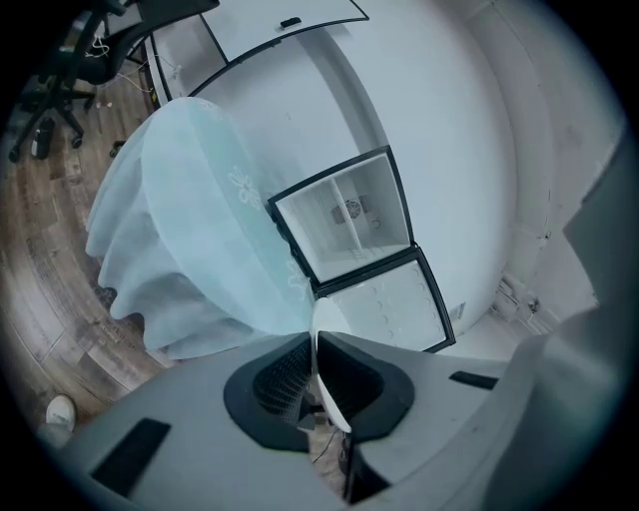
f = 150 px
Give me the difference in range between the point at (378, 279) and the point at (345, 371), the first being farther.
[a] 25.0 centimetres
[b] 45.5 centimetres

[b] 45.5 centimetres

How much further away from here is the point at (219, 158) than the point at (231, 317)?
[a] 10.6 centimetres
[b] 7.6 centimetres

[a] 10.6 centimetres

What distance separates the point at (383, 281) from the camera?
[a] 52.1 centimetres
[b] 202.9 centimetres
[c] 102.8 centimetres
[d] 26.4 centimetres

[a] 52.1 centimetres

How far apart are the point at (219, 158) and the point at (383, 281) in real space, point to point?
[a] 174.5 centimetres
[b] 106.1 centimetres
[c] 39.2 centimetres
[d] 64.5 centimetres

[d] 64.5 centimetres

